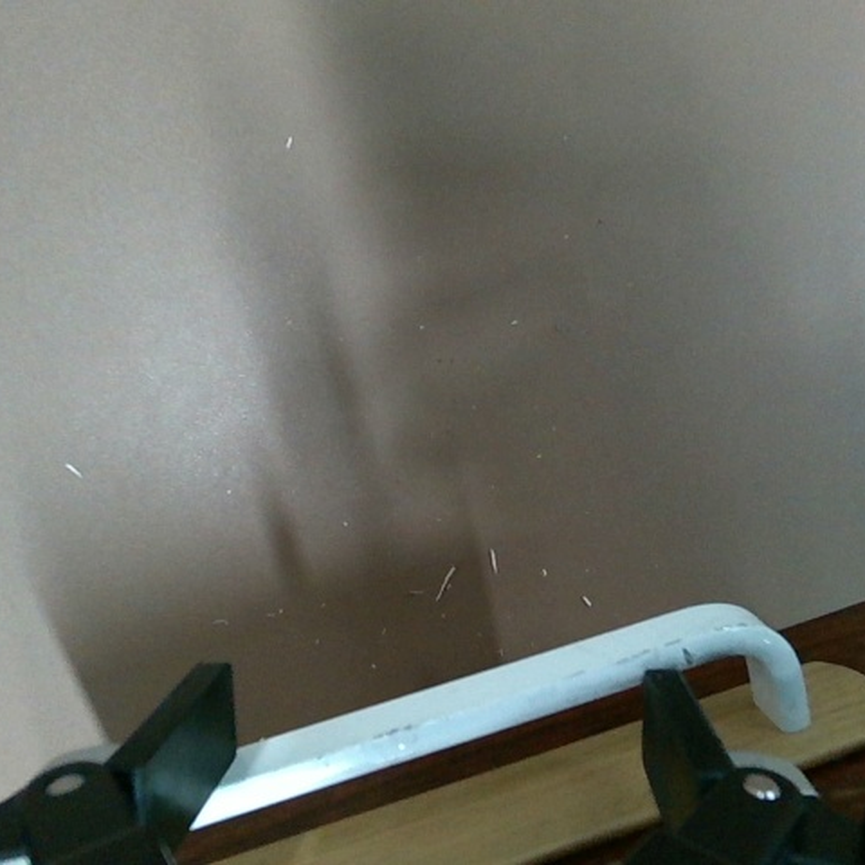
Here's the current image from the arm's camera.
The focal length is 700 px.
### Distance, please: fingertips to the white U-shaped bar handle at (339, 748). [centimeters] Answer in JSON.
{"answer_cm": 2.8}

